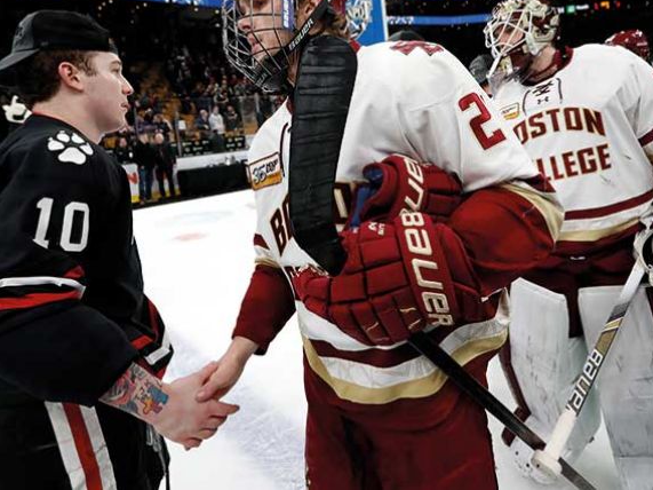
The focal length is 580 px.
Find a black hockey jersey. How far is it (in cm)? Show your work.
Location: (54, 268)
Endpoints: (31, 117), (77, 401)
Span in the image = √((77 - 31)² + (401 - 117)²) = 288 px
Real span ≈ 55.0 cm
Distance from the camera = focal length × real span / span in the image = 580 × 55.0 / 288 = 110.8 cm
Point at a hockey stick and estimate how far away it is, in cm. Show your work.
Location: (587, 378)
Endpoints: (543, 474), (639, 263)
Span in the image = √((639 - 543)² + (474 - 263)²) = 232 px
Real span ≈ 60.0 cm
Distance from the camera = focal length × real span / span in the image = 580 × 60.0 / 232 = 150.0 cm
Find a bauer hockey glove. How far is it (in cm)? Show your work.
Location: (395, 281)
Endpoints: (296, 294), (472, 271)
Span in the image = √((472 - 296)² + (294 - 271)²) = 177 px
Real span ≈ 29.1 cm
Distance from the camera = focal length × real span / span in the image = 580 × 29.1 / 177 = 95.4 cm
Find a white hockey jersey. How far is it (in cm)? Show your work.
Location: (375, 131)
Endpoints: (348, 398), (427, 45)
Span in the image = √((427 - 348)² + (398 - 45)²) = 362 px
Real span ≈ 69.2 cm
Distance from the camera = focal length × real span / span in the image = 580 × 69.2 / 362 = 110.9 cm
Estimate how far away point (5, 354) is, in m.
1.044
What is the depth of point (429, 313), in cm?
95.8
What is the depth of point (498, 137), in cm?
106.2
